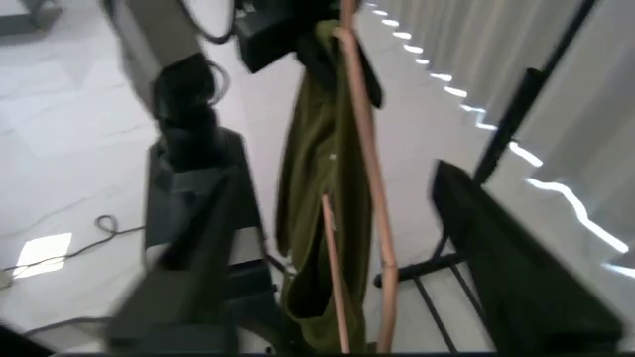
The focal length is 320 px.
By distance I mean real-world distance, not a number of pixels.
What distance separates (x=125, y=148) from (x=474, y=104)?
5.799ft

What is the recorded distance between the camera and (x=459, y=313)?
3.308 feet

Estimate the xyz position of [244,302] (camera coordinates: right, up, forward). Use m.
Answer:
(-0.087, -0.155, 0.390)

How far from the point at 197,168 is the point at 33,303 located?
1.04 meters

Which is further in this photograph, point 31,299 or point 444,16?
point 444,16

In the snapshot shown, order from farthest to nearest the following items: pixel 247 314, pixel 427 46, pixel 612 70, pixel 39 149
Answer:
pixel 427 46
pixel 39 149
pixel 612 70
pixel 247 314

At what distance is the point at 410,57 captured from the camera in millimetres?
2070

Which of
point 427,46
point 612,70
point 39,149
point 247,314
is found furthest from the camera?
point 427,46

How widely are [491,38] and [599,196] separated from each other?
0.79 meters

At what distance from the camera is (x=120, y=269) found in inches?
44.25

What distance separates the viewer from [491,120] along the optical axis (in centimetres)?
154.4

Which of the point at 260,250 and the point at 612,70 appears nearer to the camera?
the point at 260,250

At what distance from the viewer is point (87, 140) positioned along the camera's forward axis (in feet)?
5.26

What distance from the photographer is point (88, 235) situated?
1223 mm

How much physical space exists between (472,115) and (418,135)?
331 millimetres

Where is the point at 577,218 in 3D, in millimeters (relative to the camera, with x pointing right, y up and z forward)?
(1009, -162, 1210)

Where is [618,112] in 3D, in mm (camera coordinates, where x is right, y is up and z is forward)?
(992, 210, 1030)

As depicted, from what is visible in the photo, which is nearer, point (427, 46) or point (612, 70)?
point (612, 70)

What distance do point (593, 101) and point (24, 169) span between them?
2.33m

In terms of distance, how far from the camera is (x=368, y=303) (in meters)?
1.05

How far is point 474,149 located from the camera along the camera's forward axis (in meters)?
1.49

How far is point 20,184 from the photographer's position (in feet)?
4.53

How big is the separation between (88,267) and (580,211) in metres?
1.85
